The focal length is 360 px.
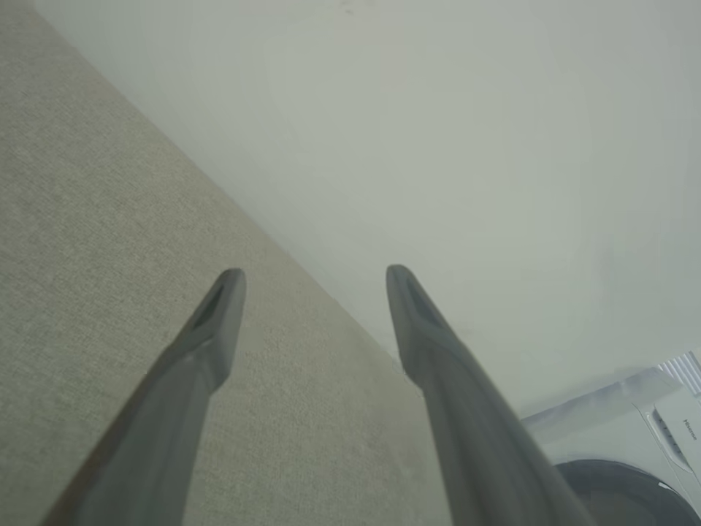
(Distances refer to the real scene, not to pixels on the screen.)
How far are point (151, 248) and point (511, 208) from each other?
0.66m

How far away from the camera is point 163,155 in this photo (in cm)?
34.6

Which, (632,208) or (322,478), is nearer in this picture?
(322,478)

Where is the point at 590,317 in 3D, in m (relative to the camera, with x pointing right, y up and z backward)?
(0.612, -0.139, -0.934)

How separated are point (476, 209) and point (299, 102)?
1.278ft

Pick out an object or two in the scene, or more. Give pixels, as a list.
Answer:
- white washing machine [669, 446]

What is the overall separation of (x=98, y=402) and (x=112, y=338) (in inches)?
1.45

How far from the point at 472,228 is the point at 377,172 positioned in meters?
0.24

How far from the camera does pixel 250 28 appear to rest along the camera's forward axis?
47.7 cm

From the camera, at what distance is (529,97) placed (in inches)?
23.07

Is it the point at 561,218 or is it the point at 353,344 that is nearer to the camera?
the point at 353,344

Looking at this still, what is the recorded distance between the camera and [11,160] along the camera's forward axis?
195 millimetres

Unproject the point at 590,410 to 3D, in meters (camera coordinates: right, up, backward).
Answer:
(0.758, -0.466, -1.154)

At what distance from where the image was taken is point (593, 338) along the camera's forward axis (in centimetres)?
98.6

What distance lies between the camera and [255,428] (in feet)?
0.85

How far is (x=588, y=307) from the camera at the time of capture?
2.985ft

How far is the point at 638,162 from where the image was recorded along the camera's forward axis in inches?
26.93

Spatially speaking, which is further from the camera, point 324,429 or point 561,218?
point 561,218
